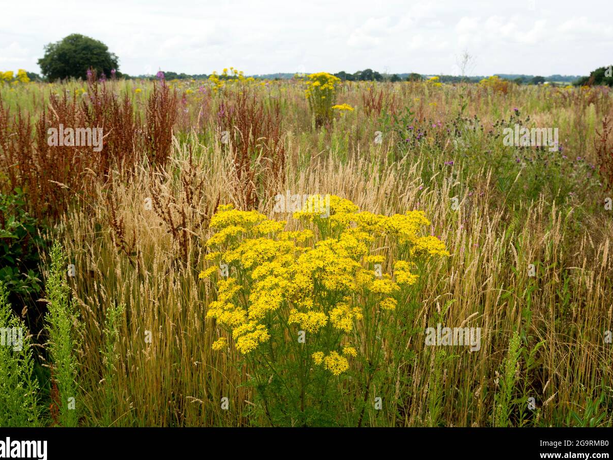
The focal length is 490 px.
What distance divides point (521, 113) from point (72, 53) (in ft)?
82.0

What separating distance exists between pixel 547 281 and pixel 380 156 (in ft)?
9.18

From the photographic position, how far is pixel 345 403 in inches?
95.2

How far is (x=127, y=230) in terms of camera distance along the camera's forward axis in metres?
3.65

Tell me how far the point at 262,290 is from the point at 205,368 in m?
0.98

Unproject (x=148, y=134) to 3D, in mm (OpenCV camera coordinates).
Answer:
(-1612, -976, 5002)

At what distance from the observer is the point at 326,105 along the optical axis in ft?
29.7

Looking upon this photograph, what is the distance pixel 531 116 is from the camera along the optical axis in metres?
8.49

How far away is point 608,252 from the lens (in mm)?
3628

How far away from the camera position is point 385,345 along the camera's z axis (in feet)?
8.88

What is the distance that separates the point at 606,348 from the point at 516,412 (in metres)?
0.69

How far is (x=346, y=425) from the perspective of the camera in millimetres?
2298

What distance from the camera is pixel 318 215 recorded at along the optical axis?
2426 mm

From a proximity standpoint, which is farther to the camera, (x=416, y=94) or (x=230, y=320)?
(x=416, y=94)

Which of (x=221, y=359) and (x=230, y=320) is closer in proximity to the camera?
(x=230, y=320)

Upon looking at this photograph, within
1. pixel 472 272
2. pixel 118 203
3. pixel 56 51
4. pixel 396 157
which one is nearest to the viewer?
pixel 472 272

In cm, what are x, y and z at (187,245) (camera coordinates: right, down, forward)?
(-80, 10, 330)

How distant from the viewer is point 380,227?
242cm

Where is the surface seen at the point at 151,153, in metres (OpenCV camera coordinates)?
(-1.60, -0.79, 5.08)

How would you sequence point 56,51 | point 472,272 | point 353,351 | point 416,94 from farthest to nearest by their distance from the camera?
point 56,51
point 416,94
point 472,272
point 353,351

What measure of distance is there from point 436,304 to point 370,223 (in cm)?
78

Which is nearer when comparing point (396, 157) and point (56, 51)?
point (396, 157)

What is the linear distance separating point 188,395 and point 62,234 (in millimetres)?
1876
